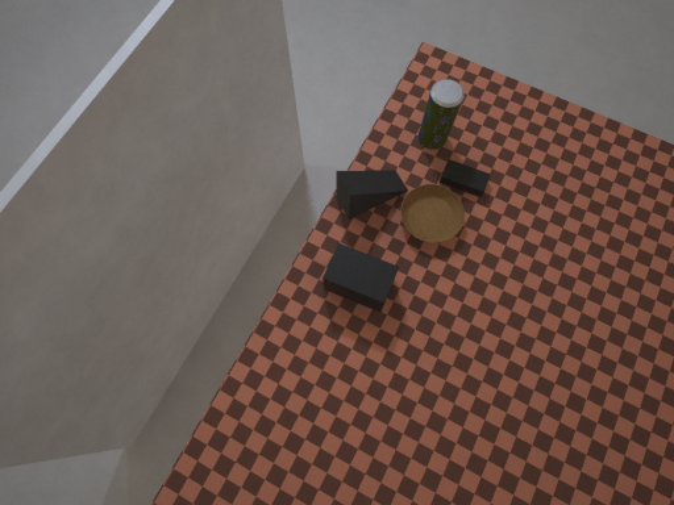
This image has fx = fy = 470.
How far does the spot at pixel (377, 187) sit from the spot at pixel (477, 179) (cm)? 18.1
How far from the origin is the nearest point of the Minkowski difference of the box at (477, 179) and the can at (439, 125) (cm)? 3.4
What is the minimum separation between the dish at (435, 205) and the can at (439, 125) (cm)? 8.1
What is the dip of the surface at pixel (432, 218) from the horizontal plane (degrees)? 0
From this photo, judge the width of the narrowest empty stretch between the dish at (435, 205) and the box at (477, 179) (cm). 1.8
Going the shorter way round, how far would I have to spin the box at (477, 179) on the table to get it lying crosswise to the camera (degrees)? 23
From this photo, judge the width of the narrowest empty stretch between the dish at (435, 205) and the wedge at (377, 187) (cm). 1.6
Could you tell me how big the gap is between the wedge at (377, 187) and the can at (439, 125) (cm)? 7.0
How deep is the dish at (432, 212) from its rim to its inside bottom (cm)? 1.9
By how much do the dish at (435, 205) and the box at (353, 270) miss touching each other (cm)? 7.4
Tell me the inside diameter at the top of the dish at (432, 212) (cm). 10.5
